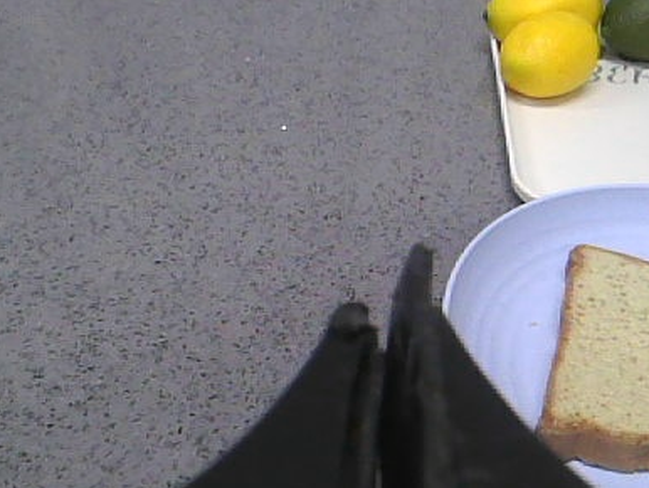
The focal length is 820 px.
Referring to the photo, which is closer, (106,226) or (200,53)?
(106,226)

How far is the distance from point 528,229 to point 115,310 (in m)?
0.20

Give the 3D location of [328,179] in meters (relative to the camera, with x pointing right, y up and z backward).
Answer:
(0.002, 0.037, -0.473)

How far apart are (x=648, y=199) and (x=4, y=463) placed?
0.31 metres

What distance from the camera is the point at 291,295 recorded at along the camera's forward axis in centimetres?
39.5

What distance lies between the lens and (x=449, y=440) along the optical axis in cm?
8.2

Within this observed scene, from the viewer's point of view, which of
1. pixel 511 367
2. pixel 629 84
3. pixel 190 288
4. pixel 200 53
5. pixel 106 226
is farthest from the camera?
pixel 200 53

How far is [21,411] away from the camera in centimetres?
34.2

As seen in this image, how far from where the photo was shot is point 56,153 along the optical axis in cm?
49.4

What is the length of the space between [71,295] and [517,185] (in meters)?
0.23

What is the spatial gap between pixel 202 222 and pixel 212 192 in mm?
28

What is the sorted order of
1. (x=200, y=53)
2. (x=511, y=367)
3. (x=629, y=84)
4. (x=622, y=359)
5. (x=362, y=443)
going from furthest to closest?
(x=200, y=53) → (x=629, y=84) → (x=511, y=367) → (x=622, y=359) → (x=362, y=443)

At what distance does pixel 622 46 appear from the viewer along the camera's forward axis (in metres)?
0.58

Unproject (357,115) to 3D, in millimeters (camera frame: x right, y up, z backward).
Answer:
(21, 84, -534)

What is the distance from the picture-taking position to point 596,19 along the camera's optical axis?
22.52 inches

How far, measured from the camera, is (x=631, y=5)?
1.862 ft

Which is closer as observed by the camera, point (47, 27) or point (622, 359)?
point (622, 359)

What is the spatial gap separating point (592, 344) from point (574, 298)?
0.03 metres

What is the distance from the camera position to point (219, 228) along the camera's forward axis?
437 millimetres

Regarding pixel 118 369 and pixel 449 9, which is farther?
pixel 449 9

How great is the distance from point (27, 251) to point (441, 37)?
1.171 ft

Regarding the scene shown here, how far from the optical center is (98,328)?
37.9cm

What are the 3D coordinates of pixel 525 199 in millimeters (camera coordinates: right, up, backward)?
(111, 24, -447)
